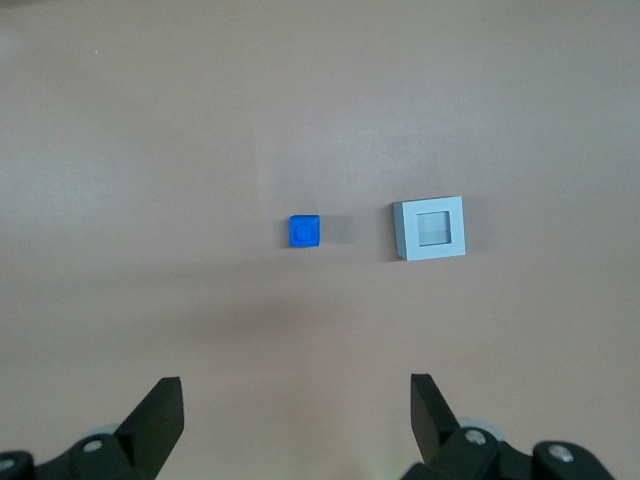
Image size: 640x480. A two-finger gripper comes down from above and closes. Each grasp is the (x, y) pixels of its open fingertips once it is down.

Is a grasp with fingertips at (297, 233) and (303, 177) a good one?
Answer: No

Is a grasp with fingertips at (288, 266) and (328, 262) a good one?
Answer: No

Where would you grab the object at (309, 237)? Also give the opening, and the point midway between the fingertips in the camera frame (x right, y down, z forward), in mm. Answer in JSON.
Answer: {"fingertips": [[284, 231], [325, 231]], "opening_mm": 65, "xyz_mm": [-31, -16, 618]}

